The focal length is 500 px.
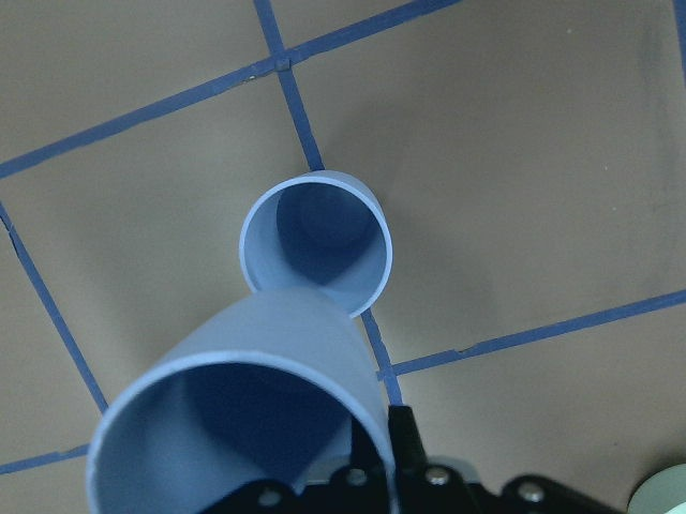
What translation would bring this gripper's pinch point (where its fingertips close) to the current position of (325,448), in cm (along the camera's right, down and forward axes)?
(-1.9, 1.3, 2.3)

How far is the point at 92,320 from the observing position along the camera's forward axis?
39.0 cm

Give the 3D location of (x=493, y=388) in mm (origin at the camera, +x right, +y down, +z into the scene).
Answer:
(111, 99, 375)

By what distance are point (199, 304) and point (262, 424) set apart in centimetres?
20.0

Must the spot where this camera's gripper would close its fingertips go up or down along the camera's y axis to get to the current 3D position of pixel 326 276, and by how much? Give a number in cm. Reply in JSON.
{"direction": "up", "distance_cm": 4.5}

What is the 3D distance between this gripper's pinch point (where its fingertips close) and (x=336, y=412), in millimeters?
41

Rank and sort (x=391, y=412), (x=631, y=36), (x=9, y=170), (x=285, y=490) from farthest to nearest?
(x=9, y=170), (x=631, y=36), (x=391, y=412), (x=285, y=490)

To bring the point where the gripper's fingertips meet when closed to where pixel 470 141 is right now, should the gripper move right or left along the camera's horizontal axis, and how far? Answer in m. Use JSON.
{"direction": "right", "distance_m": 0.069}

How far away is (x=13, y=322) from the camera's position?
1.304 ft

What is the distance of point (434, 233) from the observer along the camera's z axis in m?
0.344

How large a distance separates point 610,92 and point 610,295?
13.5 cm

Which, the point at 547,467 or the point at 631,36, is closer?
the point at 631,36

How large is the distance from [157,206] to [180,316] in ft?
0.283

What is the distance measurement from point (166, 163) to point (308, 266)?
12.6 cm

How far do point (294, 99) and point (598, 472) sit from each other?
1.189ft

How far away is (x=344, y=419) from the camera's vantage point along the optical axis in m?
0.191

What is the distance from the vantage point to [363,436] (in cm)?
13.5

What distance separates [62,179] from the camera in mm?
358

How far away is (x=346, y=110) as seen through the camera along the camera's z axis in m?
0.326

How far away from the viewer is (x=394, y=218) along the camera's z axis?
1.128ft

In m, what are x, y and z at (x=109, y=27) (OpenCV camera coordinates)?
(-0.154, -0.150, 0.324)

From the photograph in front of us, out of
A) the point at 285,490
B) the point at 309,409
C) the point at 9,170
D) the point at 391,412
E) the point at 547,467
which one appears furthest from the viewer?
the point at 547,467

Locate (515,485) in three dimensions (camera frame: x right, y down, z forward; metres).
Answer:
(0.037, 0.049, 0.108)

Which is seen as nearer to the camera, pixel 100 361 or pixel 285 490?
pixel 285 490

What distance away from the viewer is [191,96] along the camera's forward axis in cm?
33.2

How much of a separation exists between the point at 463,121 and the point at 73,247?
0.296 meters

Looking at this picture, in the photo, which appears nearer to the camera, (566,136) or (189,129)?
(566,136)
